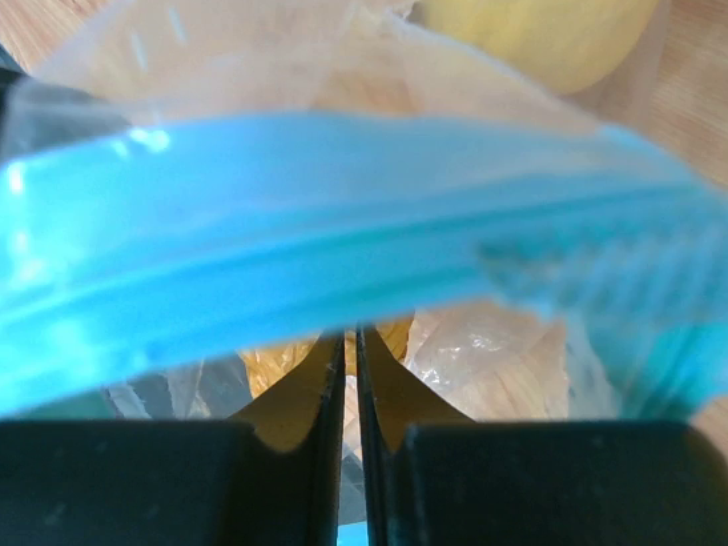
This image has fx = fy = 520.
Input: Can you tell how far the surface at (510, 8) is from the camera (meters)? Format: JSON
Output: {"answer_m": 0.166}
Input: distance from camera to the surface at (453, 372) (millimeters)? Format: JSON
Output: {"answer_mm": 210}
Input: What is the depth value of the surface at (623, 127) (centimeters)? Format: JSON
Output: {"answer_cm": 15.5}
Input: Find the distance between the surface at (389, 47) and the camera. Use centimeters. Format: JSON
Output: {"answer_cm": 20.0}
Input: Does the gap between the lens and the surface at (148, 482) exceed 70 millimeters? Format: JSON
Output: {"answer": false}
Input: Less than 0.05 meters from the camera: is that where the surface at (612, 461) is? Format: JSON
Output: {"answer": true}
